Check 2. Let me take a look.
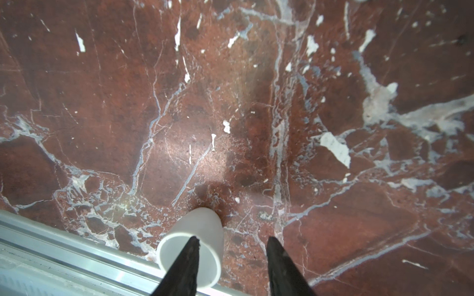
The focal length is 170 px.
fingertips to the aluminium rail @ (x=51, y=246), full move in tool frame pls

The arm brings its fingertips to the aluminium rail @ (x=51, y=246) by translating the gripper 20.8 cm to the left, 9.6 cm down and 6.7 cm forward.

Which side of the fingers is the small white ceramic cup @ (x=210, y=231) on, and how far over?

With respect to the gripper tips, the lateral displacement of the small white ceramic cup @ (x=210, y=231) is 1.3 cm to the left.

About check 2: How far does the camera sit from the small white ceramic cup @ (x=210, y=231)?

In camera coordinates, the small white ceramic cup @ (x=210, y=231) has a depth of 11.3 cm.

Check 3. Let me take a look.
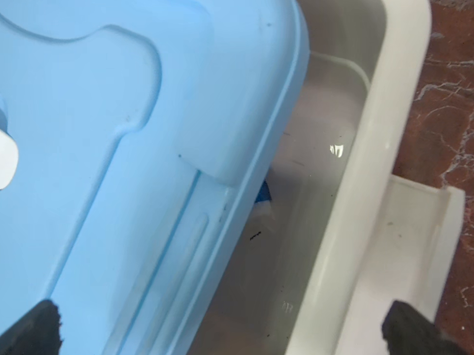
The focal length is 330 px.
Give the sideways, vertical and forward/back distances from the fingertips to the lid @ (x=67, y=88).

Using the gripper's own axes, the move from the fingertips to the lid @ (x=67, y=88) is 7.1 cm to the left, 3.2 cm up and 8.9 cm forward.

